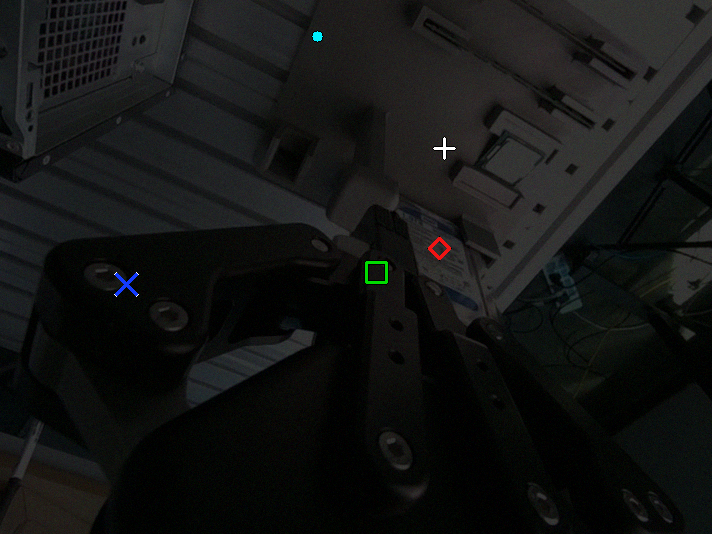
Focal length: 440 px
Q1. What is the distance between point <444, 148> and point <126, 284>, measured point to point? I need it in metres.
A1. Best guess: 0.300 meters.

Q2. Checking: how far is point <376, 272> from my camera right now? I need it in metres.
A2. I'd say 0.117 meters.

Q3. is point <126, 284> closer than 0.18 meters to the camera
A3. Yes

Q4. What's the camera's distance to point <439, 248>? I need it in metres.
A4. Approximately 0.318 meters.

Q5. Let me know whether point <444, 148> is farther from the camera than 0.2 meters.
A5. Yes

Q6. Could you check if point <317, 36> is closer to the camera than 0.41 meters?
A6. Yes

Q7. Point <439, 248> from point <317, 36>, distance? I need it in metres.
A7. It comes to 0.171 meters.

